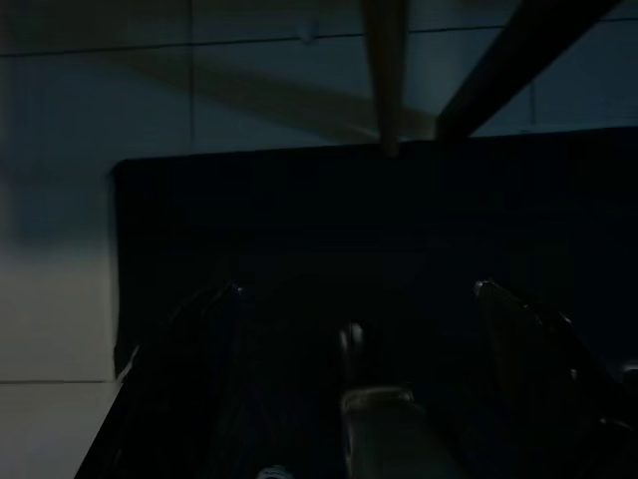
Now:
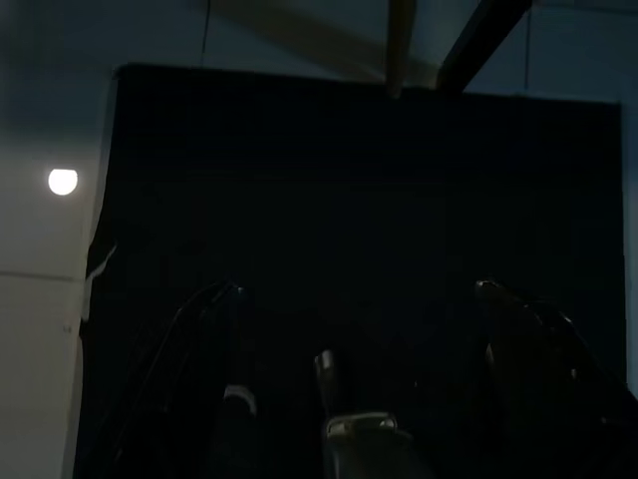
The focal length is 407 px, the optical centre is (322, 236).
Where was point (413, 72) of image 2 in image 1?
[409, 125]
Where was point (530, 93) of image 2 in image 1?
[540, 128]
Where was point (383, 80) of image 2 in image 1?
[378, 139]
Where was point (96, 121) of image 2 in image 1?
[100, 222]
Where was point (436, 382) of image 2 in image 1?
[468, 447]
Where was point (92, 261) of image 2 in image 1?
[118, 363]
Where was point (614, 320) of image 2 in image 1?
out of view
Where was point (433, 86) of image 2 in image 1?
[431, 137]
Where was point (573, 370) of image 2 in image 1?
on the gripper
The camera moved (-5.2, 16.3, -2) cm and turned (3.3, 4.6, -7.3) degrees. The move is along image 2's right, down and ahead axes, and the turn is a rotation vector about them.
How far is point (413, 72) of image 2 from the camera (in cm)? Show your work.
Same point in image 1: (409, 125)
Lens distortion: small
With the camera's turn undone = (409, 125) rotated by (-3.3, -4.6, 7.3) degrees = (386, 161)
Shift in y = 161 - 72 = 89 px
Pixels from centre = 161 - 236 = -75 px
Depth = (focal length * move down - pixels from centre * move ahead) / shift = (407 * 16.3 - (-75) * (-2)) / 89 = (6634.1 - 150) / 89 = 6484.1 / 89 = 72.9 cm
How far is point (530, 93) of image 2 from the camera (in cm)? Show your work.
Same point in image 1: (540, 128)
Lens distortion: small
With the camera's turn undone = (540, 128) rotated by (-3.3, -4.6, 7.3) degrees = (507, 181)
Shift in y = 181 - 93 = 88 px
Pixels from centre = 181 - 236 = -55 px
Depth = (focal length * move down - pixels from centre * move ahead) / shift = (407 * 16.3 - (-55) * (-2)) / 88 = (6634.1 - 110) / 88 = 6524.1 / 88 = 74.1 cm
